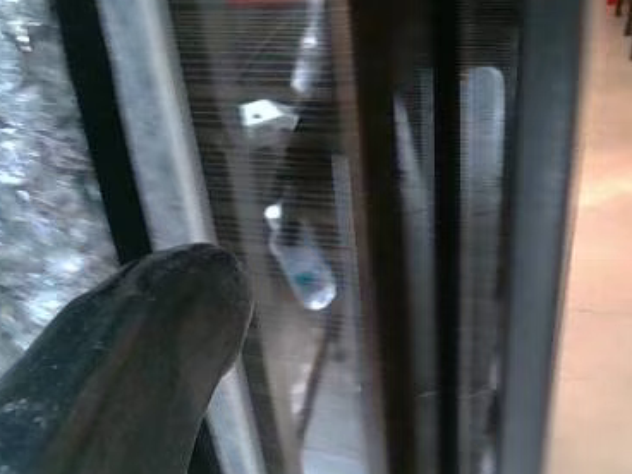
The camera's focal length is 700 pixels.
1. How far from the camera would you say the spot at (6, 42) is?
I'd estimate 116 millimetres.
2. Need depth of the spot at (78, 258) from the camera.
I'd say 137 millimetres.
3. In terms of distance from the camera, does the spot at (55, 35) exceed the spot at (174, 423)? (yes/no)
Yes
4. camera to the spot at (179, 284) distance pls
That's 85 millimetres.
5. Please estimate how far the spot at (62, 344) lies from the spot at (179, 284).
~17 millimetres
6. For the log: distance between the spot at (36, 11) and the spot at (55, 35)?
Approximately 4 millimetres.
7. Tell me the distance between the camera and the spot at (62, 344).
It's roughly 71 millimetres from the lens.
